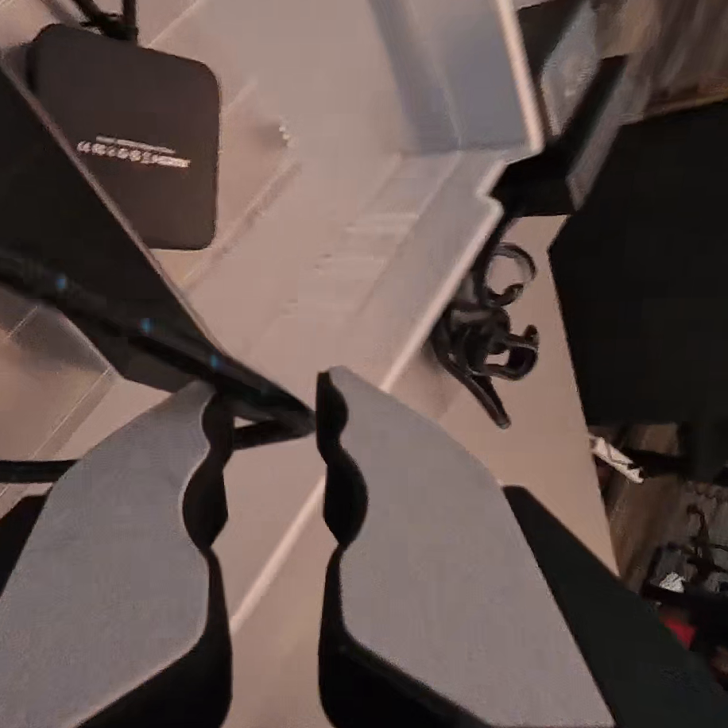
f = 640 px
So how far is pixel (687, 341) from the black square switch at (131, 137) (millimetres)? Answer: roughly 749 millimetres
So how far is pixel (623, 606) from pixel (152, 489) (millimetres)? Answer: roughly 64 millimetres
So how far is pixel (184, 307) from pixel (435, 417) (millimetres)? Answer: roughly 295 millimetres
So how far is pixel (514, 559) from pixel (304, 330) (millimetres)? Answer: roughly 139 millimetres
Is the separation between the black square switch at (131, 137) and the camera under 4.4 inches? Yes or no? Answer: No.
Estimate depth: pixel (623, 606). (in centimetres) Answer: Its depth is about 7.9 centimetres.
